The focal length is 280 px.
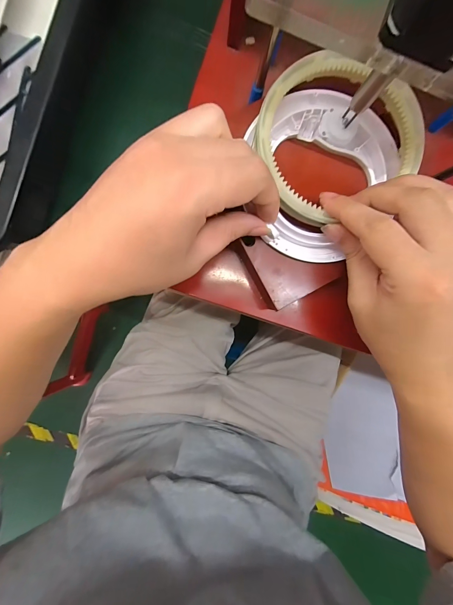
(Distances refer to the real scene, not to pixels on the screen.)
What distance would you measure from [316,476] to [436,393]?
35.4cm

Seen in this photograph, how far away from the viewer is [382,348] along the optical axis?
0.197 m

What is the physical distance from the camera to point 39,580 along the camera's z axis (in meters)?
0.184

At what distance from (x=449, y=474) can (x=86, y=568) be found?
0.295 meters

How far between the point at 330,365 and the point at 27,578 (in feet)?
1.506

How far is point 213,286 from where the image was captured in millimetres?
257

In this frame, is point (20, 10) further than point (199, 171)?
Yes

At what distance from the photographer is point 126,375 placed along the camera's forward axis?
17.26 inches

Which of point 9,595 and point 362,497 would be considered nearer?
point 9,595

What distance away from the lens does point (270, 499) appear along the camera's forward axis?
1.140 feet

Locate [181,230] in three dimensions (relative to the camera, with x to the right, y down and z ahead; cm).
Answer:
(-2.3, -3.8, 14.4)

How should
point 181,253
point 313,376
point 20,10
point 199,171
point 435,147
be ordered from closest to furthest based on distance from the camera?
point 199,171 < point 181,253 < point 20,10 < point 435,147 < point 313,376

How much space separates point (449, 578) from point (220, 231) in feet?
1.089

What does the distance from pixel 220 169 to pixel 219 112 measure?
48mm

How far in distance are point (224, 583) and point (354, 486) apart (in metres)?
0.876

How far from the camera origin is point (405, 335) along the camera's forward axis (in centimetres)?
17.8

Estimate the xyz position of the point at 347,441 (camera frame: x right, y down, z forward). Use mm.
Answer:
(412, 473, 940)

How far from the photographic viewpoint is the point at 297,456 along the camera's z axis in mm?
450

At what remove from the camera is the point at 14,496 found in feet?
3.046

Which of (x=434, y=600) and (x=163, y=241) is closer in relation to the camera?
(x=163, y=241)

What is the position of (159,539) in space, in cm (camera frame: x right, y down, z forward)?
(-6.5, 22.7, 26.5)

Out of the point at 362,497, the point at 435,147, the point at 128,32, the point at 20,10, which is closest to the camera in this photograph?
the point at 20,10

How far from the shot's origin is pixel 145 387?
0.425 metres
